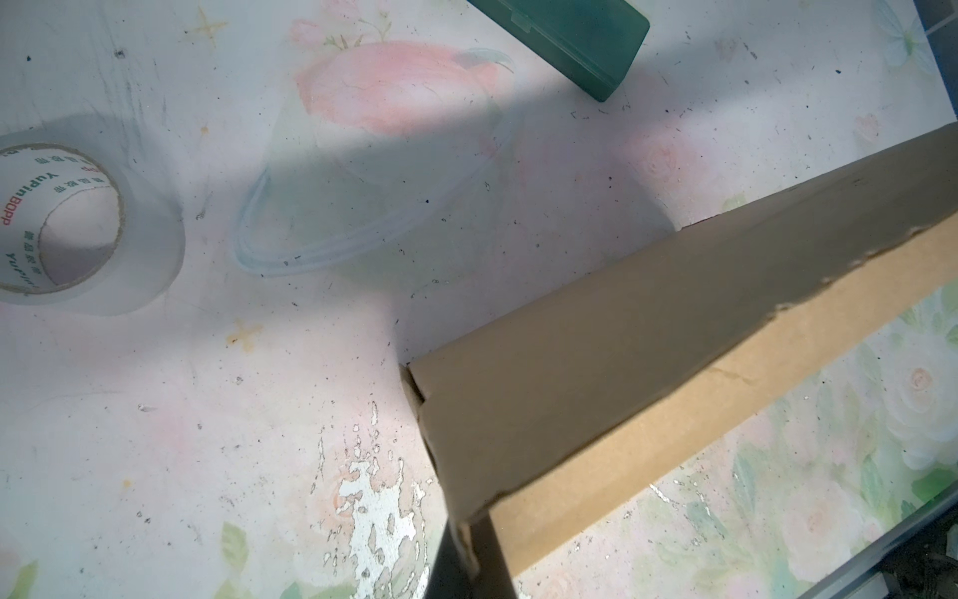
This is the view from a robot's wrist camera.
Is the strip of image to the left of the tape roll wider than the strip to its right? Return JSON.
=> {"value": "no"}
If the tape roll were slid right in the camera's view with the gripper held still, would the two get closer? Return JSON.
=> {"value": "yes"}
